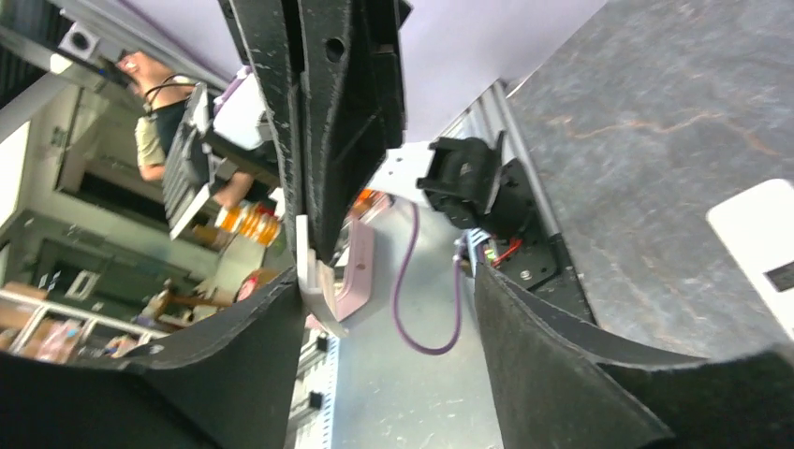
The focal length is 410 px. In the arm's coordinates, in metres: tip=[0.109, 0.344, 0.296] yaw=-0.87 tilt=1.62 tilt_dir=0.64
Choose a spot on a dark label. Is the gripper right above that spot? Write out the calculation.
Dark label: at (783, 276)
Going straight down, the gripper lands at: (708, 430)
Error right in the image: about 0.091 m
Error up in the image: about 0.071 m
Image right, in the arm's axes = (cos(yaw), sin(yaw)) = (cos(-0.87), sin(-0.87)) = (0.645, -0.764)
Image up, in the arm's axes = (-sin(yaw), cos(yaw)) = (0.764, 0.645)
Move = error right * image right + error up * image up = 0.091 * (0.645, -0.764) + 0.071 * (0.764, 0.645) = (0.113, -0.024) m
Goal = tip + move = (0.109, 0.344) + (0.113, -0.024) = (0.222, 0.320) m
Distance to move = sqrt(0.113^2 + (-0.024)^2) = 0.116 m
Lined up (within 0.02 m)? 0.116 >= 0.02, so no
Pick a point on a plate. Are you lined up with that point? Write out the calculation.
Plate: at (314, 271)
Going straight down, the gripper lands at: (708, 430)
Error right in the image: about -0.015 m
Error up in the image: about -0.003 m
Image right, in the arm's axes = (cos(yaw), sin(yaw)) = (cos(-0.87), sin(-0.87)) = (0.645, -0.764)
Image up, in the arm's axes = (-sin(yaw), cos(yaw)) = (0.764, 0.645)
Move = error right * image right + error up * image up = -0.015 * (0.645, -0.764) + (-0.003) * (0.764, 0.645) = (-0.012, 0.010) m
Goal = tip + move = (0.109, 0.344) + (-0.012, 0.010) = (0.097, 0.354) m
Distance to move = sqrt((-0.012)^2 + 0.010^2) = 0.016 m
Lined up (within 0.02 m)? 0.016 < 0.02, so yes
